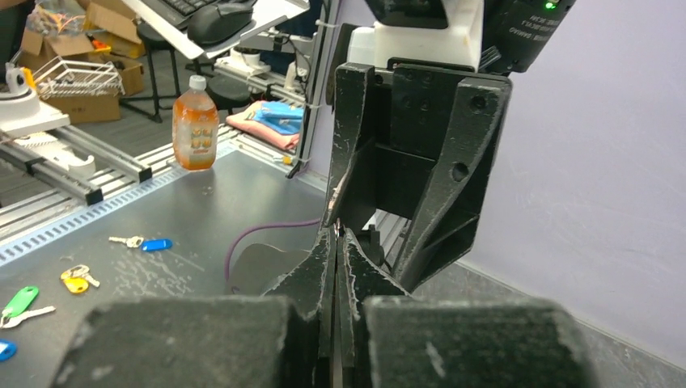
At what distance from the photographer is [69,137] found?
2.486 feet

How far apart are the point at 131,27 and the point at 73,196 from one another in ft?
9.479

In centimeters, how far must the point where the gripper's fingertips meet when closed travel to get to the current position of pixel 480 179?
8.5

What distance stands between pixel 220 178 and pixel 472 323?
2.654ft

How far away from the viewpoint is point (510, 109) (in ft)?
2.104

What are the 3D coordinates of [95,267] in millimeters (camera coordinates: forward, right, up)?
(531, -378, -110)

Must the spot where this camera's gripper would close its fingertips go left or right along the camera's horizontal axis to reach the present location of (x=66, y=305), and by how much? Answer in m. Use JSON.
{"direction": "left", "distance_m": 0.374}

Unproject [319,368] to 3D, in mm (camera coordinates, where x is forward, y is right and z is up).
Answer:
(58, -4, -29)

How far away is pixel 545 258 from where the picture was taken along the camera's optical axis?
733mm

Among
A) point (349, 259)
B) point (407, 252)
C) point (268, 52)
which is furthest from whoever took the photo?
point (268, 52)

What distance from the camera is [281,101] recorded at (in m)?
1.237

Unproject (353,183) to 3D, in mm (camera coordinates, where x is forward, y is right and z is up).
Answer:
(202, 7, 7)

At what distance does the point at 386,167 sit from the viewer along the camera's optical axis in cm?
21.9

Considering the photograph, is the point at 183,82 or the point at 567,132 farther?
the point at 183,82

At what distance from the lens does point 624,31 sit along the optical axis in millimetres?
526

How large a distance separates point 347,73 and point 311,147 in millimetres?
671

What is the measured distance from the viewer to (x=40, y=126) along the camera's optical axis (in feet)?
2.387

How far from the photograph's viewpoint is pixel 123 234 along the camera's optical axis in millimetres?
595

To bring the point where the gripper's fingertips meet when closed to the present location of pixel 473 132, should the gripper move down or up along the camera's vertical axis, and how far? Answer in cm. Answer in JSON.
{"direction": "up", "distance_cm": 4.6}

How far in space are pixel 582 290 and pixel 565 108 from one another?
0.391 metres

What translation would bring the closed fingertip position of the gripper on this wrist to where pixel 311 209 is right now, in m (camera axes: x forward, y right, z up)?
(0.623, -0.063, -0.015)

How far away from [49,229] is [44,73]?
81.22 inches

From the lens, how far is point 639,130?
1.867ft

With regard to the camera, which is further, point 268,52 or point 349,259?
point 268,52

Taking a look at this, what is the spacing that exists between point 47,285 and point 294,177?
0.506m

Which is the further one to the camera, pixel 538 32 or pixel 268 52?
pixel 268 52

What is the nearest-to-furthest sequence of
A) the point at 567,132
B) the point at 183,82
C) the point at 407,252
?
the point at 407,252
the point at 567,132
the point at 183,82
